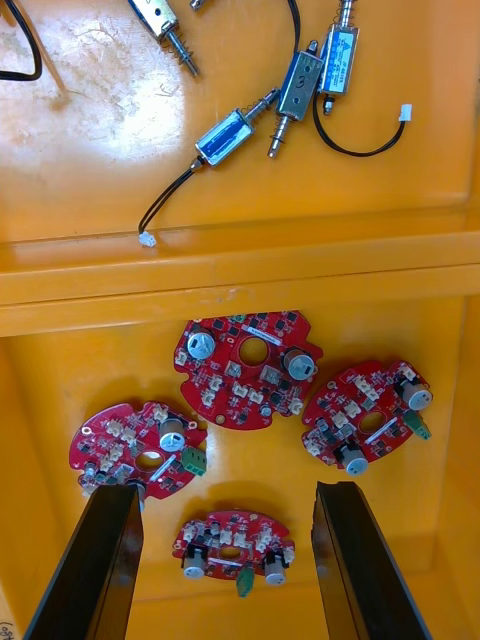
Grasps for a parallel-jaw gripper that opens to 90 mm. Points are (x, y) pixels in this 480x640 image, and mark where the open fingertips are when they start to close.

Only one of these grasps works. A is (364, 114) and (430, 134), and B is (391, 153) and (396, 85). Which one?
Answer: A

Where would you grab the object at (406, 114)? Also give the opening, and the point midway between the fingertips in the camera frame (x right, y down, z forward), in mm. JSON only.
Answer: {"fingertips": [[359, 113], [437, 131]], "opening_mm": 47, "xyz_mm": [94, -104, 217]}

